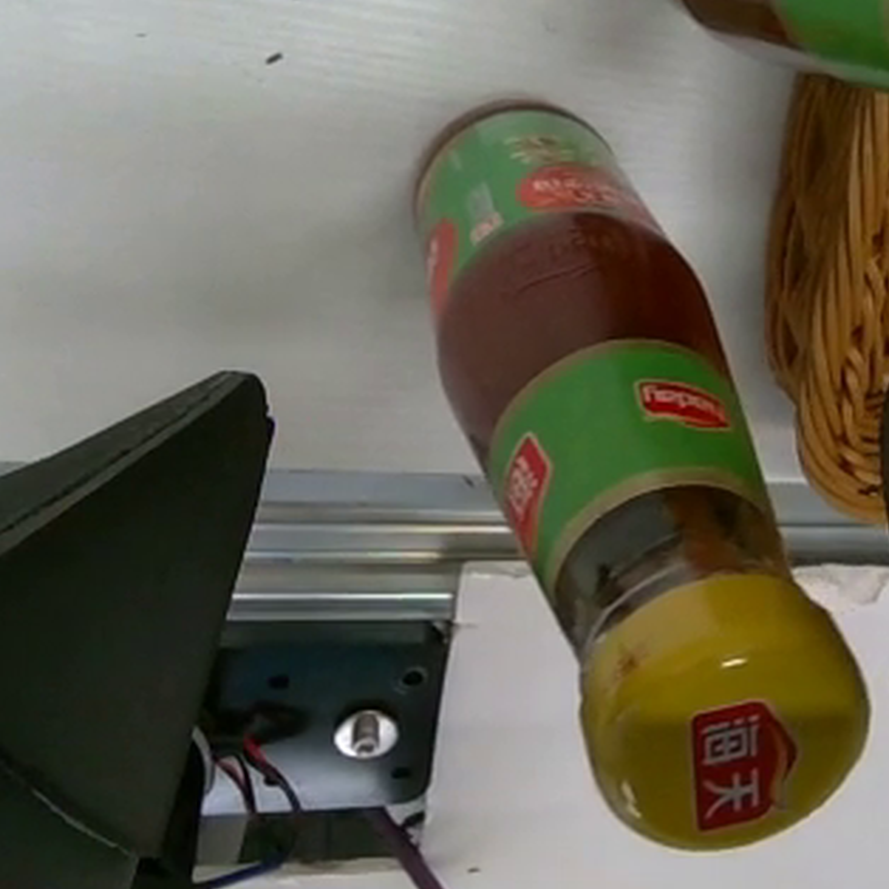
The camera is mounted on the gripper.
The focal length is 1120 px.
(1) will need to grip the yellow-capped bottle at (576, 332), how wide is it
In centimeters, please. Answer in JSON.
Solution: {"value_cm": 3.8}
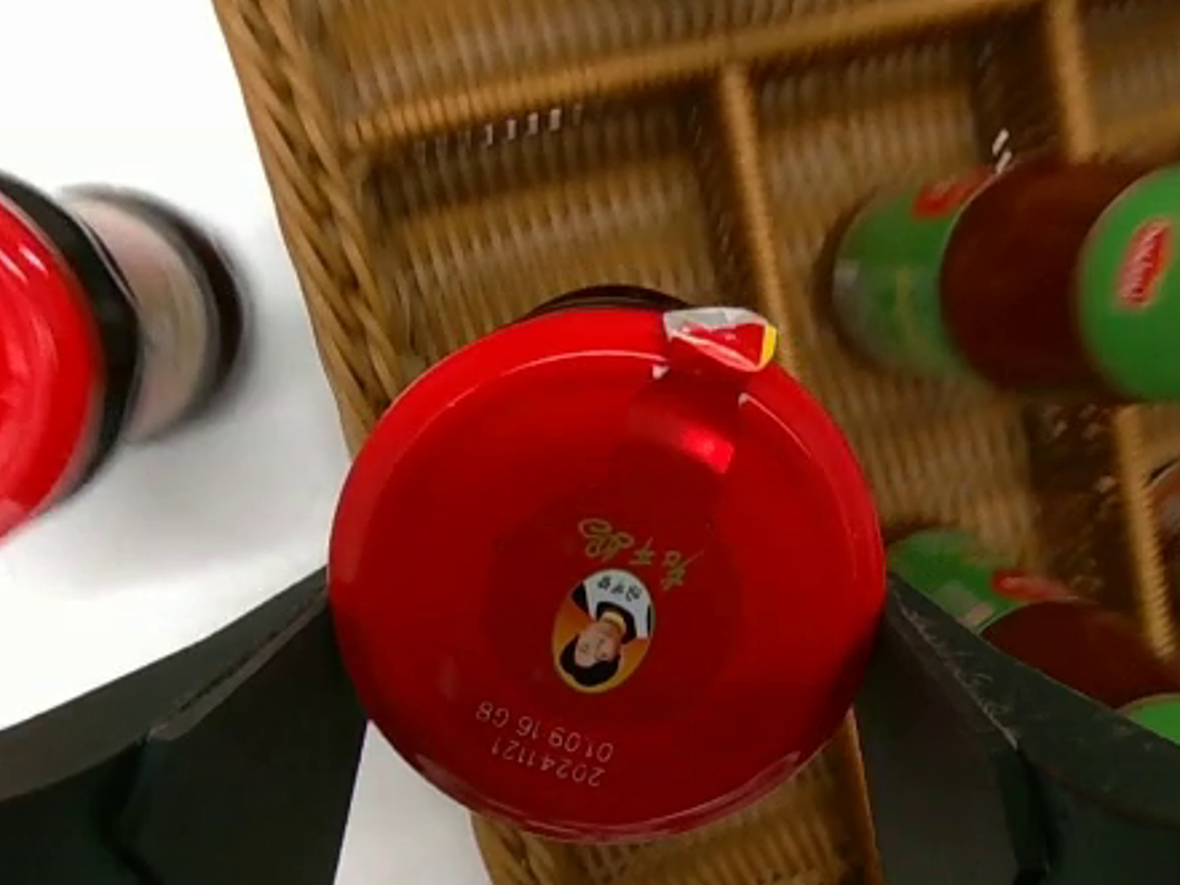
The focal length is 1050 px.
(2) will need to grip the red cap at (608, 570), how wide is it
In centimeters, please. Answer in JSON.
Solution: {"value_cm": 6.3}
